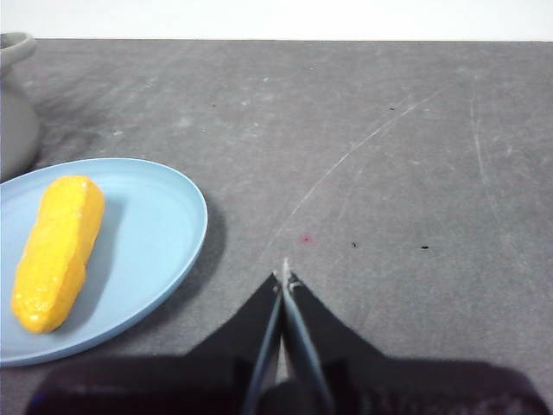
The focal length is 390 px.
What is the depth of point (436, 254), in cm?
28.5
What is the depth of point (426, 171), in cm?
36.8
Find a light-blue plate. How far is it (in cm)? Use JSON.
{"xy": [154, 224], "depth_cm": 31.1}
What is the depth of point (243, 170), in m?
0.378
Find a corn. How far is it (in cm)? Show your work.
Pixel: (50, 272)
Endpoints: (26, 243), (85, 263)
Size in the image = sqrt((85 - 26)^2 + (263 - 243)^2) = 62 px
Actual size: about 3.9 cm
Distance = focal length * actual size / size in the image = 390 * 3.9 / 62 = 24.5 cm
